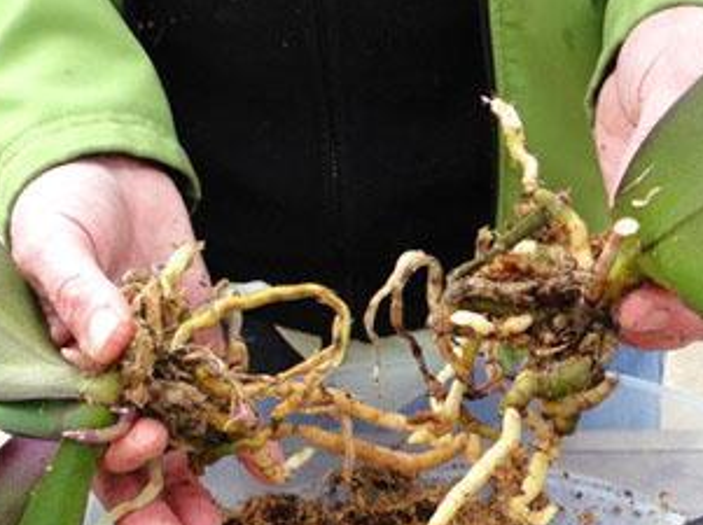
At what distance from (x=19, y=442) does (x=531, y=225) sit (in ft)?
0.69

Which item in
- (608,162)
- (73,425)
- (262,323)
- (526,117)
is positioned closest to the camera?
(73,425)

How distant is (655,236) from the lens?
429 millimetres

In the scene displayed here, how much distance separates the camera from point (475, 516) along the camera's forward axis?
1.92 ft

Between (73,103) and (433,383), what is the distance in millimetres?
200

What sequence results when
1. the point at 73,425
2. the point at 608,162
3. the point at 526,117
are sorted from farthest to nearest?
1. the point at 526,117
2. the point at 608,162
3. the point at 73,425

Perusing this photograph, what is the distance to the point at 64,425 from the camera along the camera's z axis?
17.9 inches

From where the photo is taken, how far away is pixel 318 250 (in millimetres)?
738

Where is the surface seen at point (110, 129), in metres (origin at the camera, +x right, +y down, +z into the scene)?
(-0.10, -0.06, 0.56)

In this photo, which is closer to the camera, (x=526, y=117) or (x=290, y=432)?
(x=290, y=432)

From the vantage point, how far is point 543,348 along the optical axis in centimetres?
47

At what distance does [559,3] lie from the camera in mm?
635

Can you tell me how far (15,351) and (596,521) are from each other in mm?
295

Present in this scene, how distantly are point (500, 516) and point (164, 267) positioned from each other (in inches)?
7.8

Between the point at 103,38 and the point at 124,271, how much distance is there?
14 centimetres

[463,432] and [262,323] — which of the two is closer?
[463,432]

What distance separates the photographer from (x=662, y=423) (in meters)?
0.68

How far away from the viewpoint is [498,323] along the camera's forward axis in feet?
1.56

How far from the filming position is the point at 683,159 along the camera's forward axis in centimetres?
42

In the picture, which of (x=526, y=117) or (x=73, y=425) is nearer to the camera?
(x=73, y=425)

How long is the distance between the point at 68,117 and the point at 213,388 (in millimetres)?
149

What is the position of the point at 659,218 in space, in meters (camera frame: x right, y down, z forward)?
(0.10, -0.01, 0.43)

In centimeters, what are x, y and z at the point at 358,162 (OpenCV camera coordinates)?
(0, -5, 70)
